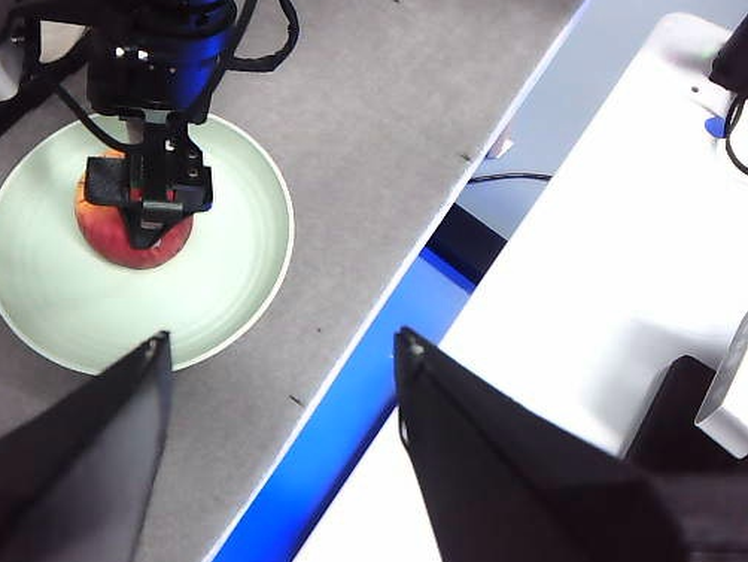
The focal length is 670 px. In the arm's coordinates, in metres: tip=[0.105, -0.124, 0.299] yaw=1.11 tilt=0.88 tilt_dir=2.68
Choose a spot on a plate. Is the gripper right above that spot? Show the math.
Plate: pixel (227, 273)
Going straight down, the gripper lands at: (292, 531)
Offset right in the picture ≈ -0.041 m
Offset up in the picture ≈ 0.155 m
Picture right, in the arm's axes = (cos(yaw), sin(yaw)) = (cos(1.11), sin(1.11)) = (0.445, 0.896)
Picture up, in the arm's axes = (-sin(yaw), cos(yaw)) = (-0.896, 0.445)
Move = offset right * picture right + offset up * picture up = -0.041 * (0.445, 0.896) + 0.155 * (-0.896, 0.445) = (-0.157, 0.032) m
Goal = tip + move = (0.105, -0.124) + (-0.157, 0.032) = (-0.052, -0.092) m
Length of the move = sqrt((-0.157)^2 + 0.032^2) = 0.160 m
Lined up (within 0.02 m)? 0.160 >= 0.02, so no
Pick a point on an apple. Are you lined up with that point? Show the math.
Apple: pixel (130, 249)
Going straight down, the gripper lands at: (292, 531)
Offset right in the picture ≈ -0.095 m
Offset up in the picture ≈ 0.149 m
Picture right, in the arm's axes = (cos(yaw), sin(yaw)) = (cos(1.11), sin(1.11)) = (0.445, 0.896)
Picture up, in the arm's axes = (-sin(yaw), cos(yaw)) = (-0.896, 0.445)
Move = offset right * picture right + offset up * picture up = -0.095 * (0.445, 0.896) + 0.149 * (-0.896, 0.445) = (-0.176, -0.019) m
Goal = tip + move = (0.105, -0.124) + (-0.176, -0.019) = (-0.071, -0.143) m
Length of the move = sqrt((-0.176)^2 + (-0.019)^2) = 0.177 m
Lined up (within 0.02 m)? 0.177 >= 0.02, so no
